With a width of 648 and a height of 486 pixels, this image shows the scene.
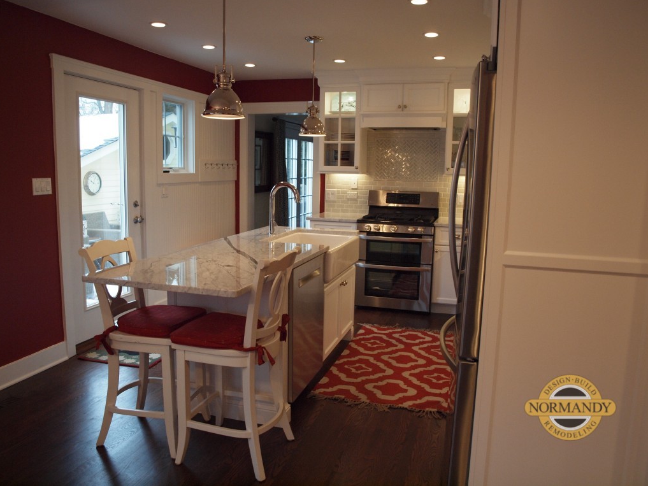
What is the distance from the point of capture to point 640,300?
5.65 ft

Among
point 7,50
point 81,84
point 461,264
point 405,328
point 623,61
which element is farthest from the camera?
point 405,328

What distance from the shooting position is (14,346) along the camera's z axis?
3323mm

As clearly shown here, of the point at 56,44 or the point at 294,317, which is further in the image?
the point at 56,44

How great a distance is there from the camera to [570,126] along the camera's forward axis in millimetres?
1722

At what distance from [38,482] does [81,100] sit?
2.74m

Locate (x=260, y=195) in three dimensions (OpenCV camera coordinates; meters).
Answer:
(-0.91, -0.68, 7.53)

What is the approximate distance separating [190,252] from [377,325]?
218cm

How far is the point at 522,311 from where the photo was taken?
1.82 meters

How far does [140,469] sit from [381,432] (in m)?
1.20

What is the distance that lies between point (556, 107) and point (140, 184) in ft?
12.2

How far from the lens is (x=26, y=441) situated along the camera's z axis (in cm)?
257

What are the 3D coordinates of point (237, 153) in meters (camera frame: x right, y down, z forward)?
(-1.00, -1.05, 6.11)

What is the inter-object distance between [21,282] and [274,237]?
1654mm

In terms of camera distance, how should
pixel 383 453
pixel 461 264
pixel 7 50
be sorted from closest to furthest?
pixel 461 264 → pixel 383 453 → pixel 7 50

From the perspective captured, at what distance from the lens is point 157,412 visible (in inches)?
95.0

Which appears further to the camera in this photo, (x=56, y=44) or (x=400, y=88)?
(x=400, y=88)

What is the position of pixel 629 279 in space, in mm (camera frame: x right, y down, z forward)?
(1009, 122, 1736)

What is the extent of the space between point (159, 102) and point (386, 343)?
2.92 meters

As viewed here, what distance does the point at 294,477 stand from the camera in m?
2.32

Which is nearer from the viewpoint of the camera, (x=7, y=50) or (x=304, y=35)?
(x=7, y=50)

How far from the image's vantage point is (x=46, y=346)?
11.7ft

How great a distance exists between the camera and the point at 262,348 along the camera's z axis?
2.27 meters
